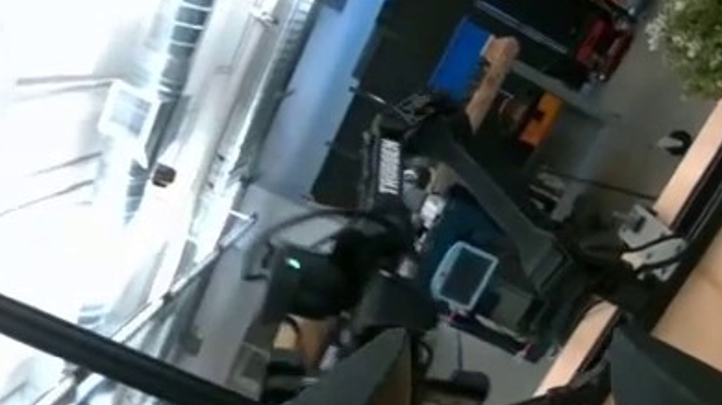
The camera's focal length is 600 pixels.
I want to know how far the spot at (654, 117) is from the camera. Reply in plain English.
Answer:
The camera depth at the spot at (654, 117) is 3.05 m.
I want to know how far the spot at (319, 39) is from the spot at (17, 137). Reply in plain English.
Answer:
The distance of the spot at (319, 39) from the spot at (17, 137) is about 2.13 m.
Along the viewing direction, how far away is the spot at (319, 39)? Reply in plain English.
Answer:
Seen from the camera, the spot at (319, 39) lies at a depth of 4.73 m.
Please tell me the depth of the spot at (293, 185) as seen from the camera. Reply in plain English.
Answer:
By my estimate, the spot at (293, 185) is 4.96 m from the camera.
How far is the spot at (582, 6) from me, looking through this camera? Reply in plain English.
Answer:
The spot at (582, 6) is at a depth of 4.07 m.
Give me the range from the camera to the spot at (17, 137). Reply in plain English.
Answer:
The distance from the camera to the spot at (17, 137) comes out to 3.56 m.
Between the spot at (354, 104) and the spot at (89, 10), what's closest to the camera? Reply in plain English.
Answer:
Looking at the spot at (354, 104) and the spot at (89, 10), the camera sits closer to the spot at (89, 10).
